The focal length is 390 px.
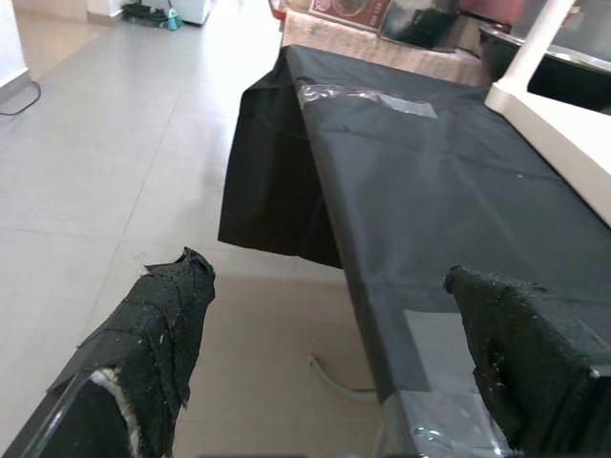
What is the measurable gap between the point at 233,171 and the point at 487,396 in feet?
2.672

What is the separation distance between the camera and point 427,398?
0.169 m

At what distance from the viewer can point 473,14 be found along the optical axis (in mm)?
1044

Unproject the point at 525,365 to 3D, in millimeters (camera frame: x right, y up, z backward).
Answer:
(40, -25, -71)

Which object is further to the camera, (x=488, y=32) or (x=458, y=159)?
(x=488, y=32)

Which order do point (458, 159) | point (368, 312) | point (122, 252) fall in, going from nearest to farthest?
point (368, 312) < point (458, 159) < point (122, 252)

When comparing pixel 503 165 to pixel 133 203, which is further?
pixel 133 203

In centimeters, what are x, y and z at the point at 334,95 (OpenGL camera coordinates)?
(3.1, 16.4, -46.1)

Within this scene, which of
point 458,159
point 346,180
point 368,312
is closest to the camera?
point 368,312

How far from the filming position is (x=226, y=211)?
94.0 cm

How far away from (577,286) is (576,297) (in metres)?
0.015

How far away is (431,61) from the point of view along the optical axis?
39.77 inches

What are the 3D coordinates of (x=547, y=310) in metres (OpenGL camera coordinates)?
(0.044, -0.015, -0.071)

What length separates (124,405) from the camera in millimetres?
61

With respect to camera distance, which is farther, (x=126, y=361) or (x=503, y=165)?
(x=503, y=165)

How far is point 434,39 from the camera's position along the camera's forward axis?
1.006 m

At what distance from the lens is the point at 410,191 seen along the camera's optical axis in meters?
0.320

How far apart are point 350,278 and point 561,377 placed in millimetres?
171

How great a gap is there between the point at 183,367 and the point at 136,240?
114.7 centimetres

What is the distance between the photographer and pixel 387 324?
7.84 inches

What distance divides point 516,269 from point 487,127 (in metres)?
0.325

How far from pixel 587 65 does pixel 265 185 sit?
0.651m

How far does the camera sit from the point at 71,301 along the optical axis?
920 mm
